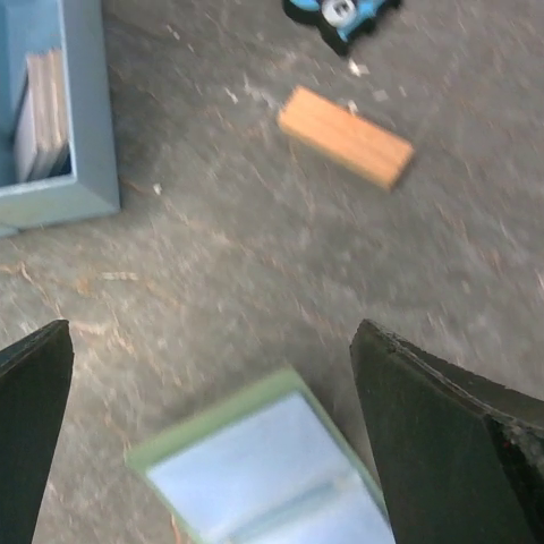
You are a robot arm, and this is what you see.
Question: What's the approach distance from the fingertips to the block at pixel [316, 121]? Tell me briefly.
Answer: Looks like 16.3 cm.

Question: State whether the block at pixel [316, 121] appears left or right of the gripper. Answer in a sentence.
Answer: Pretty sure it's right.

